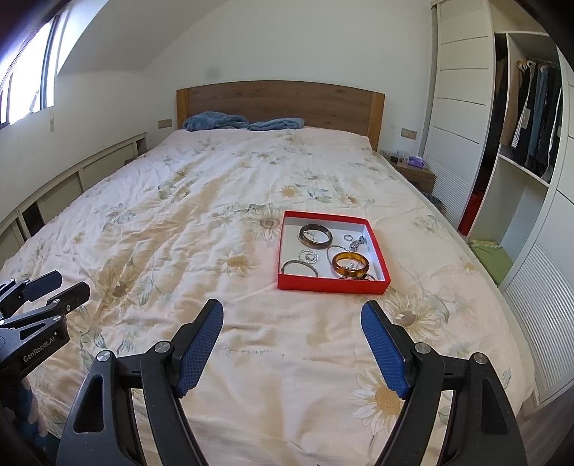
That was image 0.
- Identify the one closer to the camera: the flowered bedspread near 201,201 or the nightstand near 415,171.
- Checking the flowered bedspread near 201,201 against the nightstand near 415,171, the one with less depth is the flowered bedspread.
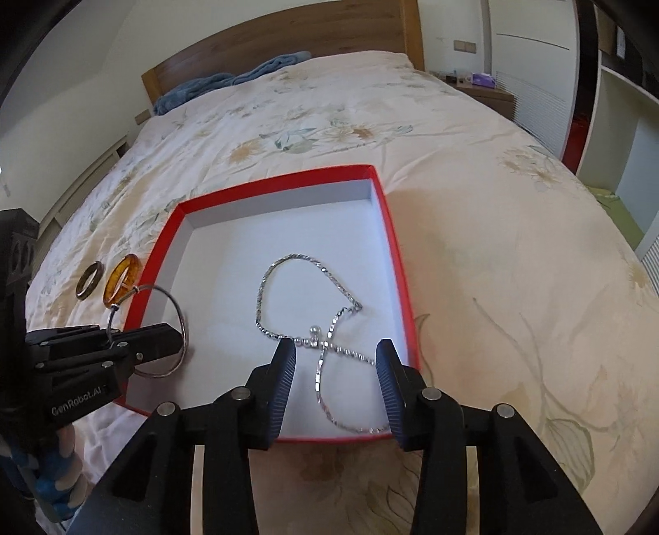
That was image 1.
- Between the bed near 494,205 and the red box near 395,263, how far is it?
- The Euclidean distance from the red box near 395,263 to the bed near 494,205 measures 0.13 m.
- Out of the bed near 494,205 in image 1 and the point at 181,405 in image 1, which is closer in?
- Of the bed near 494,205 in image 1 and the point at 181,405 in image 1, the camera is closer to the point at 181,405 in image 1.
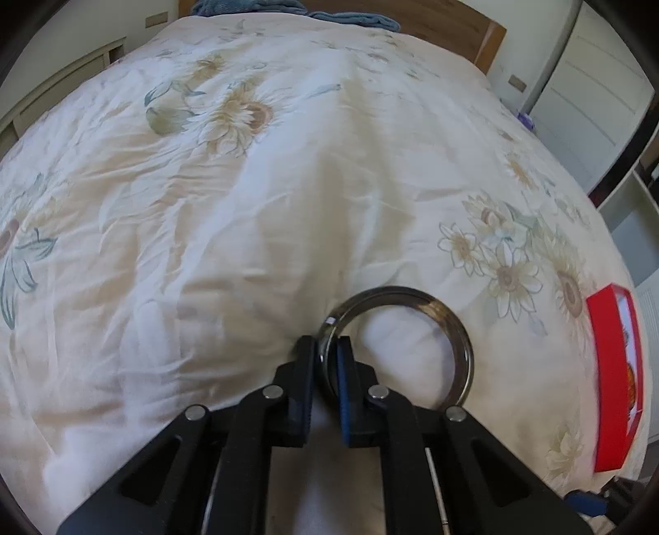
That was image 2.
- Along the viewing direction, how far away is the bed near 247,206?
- Seen from the camera, the bed near 247,206 lies at a depth of 0.11 m.
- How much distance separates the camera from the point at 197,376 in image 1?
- The point at 197,376 in image 1 is at a depth of 0.16 m.
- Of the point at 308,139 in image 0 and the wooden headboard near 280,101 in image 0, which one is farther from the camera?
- Out of the wooden headboard near 280,101 in image 0 and the point at 308,139 in image 0, the one further from the camera is the wooden headboard near 280,101 in image 0.
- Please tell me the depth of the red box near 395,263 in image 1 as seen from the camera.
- Along the camera's viewing axis, the red box near 395,263 in image 1 is 0.15 m out.
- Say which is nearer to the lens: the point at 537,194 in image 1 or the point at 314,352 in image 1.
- Measured from the camera, the closer of the point at 537,194 in image 1 and the point at 314,352 in image 1 is the point at 314,352 in image 1.
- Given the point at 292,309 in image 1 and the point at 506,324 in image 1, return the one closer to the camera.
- In the depth comparison of the point at 292,309 in image 1 and the point at 506,324 in image 1, the closer one is the point at 506,324 in image 1.
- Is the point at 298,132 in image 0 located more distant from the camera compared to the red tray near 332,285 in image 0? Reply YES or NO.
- YES
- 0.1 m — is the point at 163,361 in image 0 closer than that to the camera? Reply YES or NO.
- YES
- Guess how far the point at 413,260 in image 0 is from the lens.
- Measured from the camera, the point at 413,260 in image 0 is 0.45 m away.
